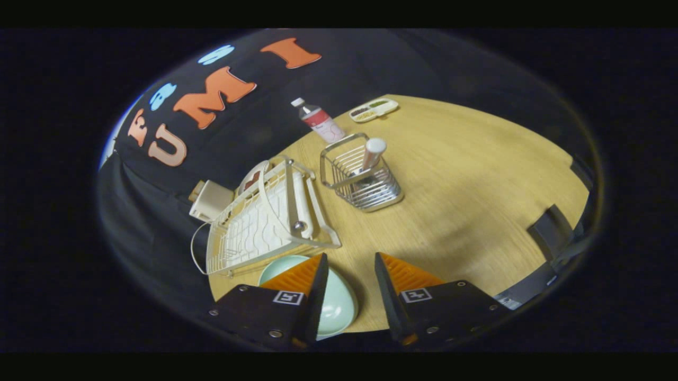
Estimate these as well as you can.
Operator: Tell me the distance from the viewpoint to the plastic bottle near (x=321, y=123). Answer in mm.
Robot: 327 mm
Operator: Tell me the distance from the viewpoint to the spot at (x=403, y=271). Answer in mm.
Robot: 103 mm
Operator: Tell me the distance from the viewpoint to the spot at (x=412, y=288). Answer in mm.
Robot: 81 mm
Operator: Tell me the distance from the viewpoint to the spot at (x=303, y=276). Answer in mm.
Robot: 103 mm
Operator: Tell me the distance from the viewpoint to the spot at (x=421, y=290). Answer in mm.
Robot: 70 mm
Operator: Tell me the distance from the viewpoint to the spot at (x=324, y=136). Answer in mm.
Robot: 364 mm
